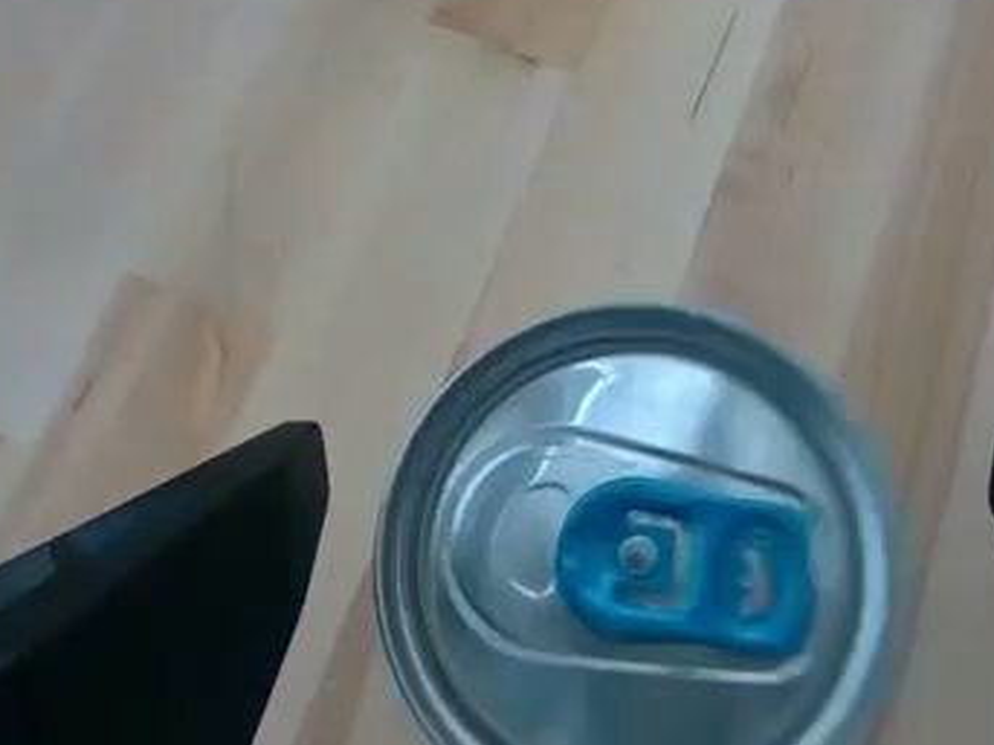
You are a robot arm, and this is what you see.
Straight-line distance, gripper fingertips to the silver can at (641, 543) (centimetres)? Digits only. 2
